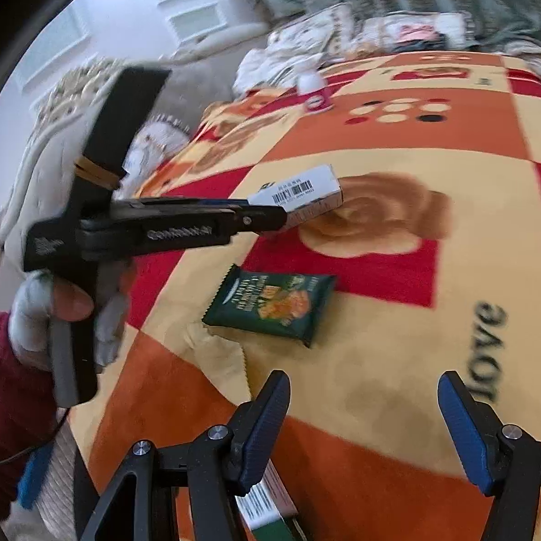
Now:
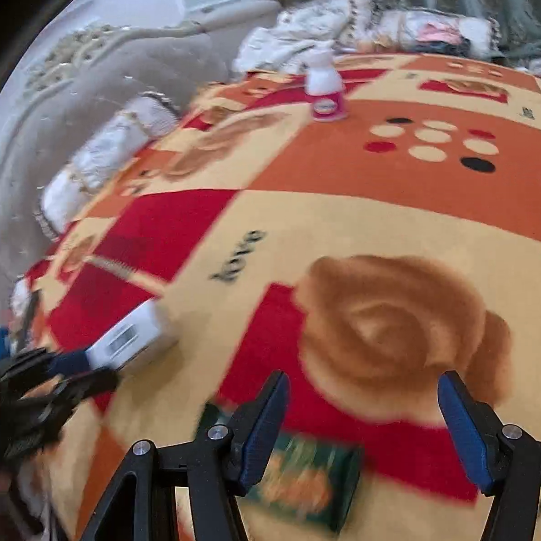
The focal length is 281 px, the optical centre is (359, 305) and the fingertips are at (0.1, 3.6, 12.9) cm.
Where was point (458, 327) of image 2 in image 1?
[408, 201]
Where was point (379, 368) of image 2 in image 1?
[352, 229]
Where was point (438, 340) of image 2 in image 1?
[393, 209]
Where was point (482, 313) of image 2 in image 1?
[427, 192]
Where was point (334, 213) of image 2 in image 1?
[322, 161]
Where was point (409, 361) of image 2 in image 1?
[372, 222]
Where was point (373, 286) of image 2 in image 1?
[348, 190]
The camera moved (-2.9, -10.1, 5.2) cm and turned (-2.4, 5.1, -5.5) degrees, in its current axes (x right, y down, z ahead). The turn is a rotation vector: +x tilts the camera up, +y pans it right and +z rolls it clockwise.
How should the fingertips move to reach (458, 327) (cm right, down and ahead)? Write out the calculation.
Match in image 1: (408, 201)
Lens distortion: too large to triangulate
Estimated depth ≈ 15.6 cm
Right of the camera ≈ 5.7 cm
Down from the camera ≈ 1.3 cm
From the fingertips = (right, down, depth) - fingertips = (5.7, 1.3, 15.6) - (0.1, 3.6, 12.9) = (5.6, -2.3, 2.7) cm
Between the fingers? no
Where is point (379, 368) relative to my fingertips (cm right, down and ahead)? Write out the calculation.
Match in image 1: (352, 229)
Lens distortion: small
Without the rotation = (352, 229) rotated by (2.4, -5.1, 5.5) degrees = (335, 214)
Disparity in y = 214 - 368 = -154 px
Pixels from centre = 214 - 305 = -91 px
Depth = (focal length × move down - pixels from centre × move ahead) / disparity = (281 × (-10.1) - (-91) × 5.2) / (-154) = (-2838.1 - (-473.2)) / (-154) = -2364.9 / (-154) = 15.4 cm
Right of the camera = (x - centre x) × depth / focal length = (379 - 359) × 15.4 / 281 = 1.1 cm
Down from the camera = (y - centre y) × depth / focal length = (368 - 305) × 15.4 / 281 = 3.5 cm
From the fingertips = (right, down, depth) - fingertips = (1.1, 3.5, 15.4) - (0.1, 3.6, 12.9) = (1.0, -0.1, 2.5) cm
Between the fingers? no
